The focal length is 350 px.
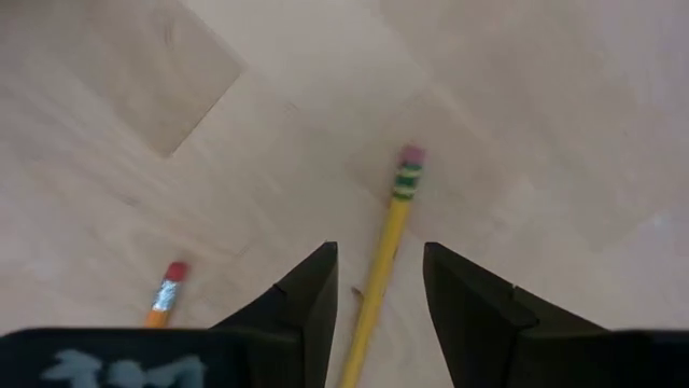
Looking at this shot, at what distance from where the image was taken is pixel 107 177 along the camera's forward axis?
13.7cm

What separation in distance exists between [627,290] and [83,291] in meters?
0.233

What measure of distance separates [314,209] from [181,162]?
5.5 cm

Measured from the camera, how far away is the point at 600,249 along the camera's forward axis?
0.143 metres

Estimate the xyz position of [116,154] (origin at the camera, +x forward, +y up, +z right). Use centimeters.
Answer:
(13.5, 1.6, -9.0)

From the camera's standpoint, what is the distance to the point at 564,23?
0.404 ft

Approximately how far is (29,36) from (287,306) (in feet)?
0.468

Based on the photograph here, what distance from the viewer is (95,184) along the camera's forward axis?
0.137 meters

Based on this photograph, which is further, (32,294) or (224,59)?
(32,294)

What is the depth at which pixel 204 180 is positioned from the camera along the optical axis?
13.7 centimetres

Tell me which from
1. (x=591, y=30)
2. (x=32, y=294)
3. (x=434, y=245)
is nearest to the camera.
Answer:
(x=434, y=245)

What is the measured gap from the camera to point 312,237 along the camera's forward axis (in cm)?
14.2

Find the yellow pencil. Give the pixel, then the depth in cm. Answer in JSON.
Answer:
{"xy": [379, 282], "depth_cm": 14.4}

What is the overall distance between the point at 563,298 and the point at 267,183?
0.134 metres

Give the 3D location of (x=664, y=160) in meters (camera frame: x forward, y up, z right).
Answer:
(0.134, 0.014, 0.124)

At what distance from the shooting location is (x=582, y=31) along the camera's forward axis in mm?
124

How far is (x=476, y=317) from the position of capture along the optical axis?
71mm
